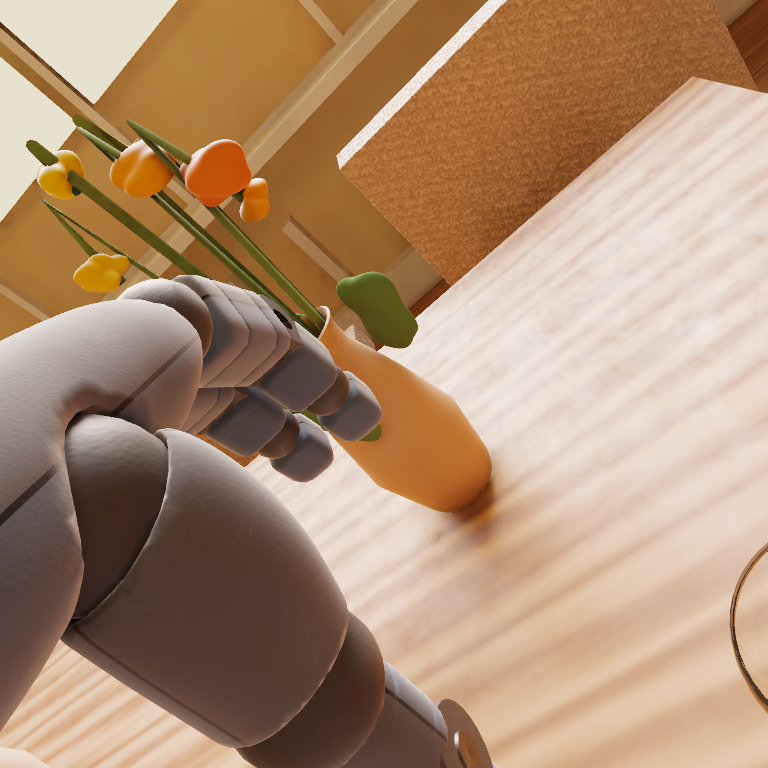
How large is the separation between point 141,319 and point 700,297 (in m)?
0.56

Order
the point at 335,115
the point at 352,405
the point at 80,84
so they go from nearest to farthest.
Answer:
the point at 352,405 < the point at 80,84 < the point at 335,115

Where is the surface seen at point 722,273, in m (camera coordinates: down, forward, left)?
(-0.097, 0.557, -0.298)

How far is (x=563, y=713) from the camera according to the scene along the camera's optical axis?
16.55 inches

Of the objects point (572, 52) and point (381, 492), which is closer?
point (381, 492)

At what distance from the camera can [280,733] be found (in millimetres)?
79

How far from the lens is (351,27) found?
2181 mm

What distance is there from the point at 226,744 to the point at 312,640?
0.02m

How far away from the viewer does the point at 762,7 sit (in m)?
2.21

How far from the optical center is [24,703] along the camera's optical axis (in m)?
1.09

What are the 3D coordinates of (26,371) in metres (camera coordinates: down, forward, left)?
(-0.001, 0.070, 0.040)

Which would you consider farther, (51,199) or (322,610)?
(51,199)

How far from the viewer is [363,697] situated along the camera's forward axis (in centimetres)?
8.3

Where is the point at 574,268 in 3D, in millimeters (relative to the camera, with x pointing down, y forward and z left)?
(-132, 720, -217)

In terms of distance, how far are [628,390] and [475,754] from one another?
1.626 feet

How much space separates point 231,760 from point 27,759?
1.073 ft

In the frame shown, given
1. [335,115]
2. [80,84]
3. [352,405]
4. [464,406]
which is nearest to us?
[352,405]

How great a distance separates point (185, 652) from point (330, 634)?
0.02 metres

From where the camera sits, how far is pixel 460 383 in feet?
2.43

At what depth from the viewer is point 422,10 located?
2.31m

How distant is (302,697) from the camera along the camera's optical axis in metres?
0.08

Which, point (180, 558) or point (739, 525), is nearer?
point (180, 558)

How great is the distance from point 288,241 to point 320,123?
1.634 feet
